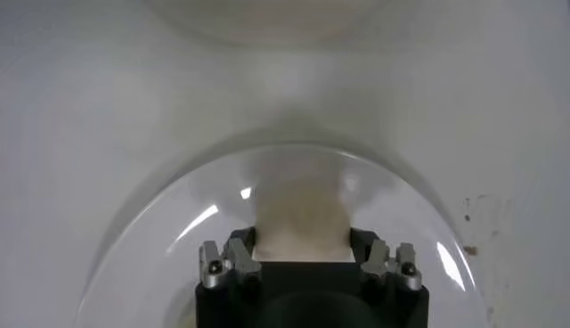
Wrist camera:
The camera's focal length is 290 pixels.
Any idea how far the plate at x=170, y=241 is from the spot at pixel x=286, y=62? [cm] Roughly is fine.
roughly 18 cm

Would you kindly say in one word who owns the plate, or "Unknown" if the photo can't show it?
Unknown

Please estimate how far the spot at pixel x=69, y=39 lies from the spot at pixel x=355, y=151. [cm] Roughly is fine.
roughly 26 cm

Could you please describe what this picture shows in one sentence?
A black gripper with metal fittings is over a shiny, round plate on a pale surface, with a blurry beige item between its jaws.

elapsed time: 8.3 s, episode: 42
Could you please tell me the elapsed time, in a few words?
8.3 seconds

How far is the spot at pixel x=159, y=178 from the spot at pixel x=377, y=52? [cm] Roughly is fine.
roughly 23 cm

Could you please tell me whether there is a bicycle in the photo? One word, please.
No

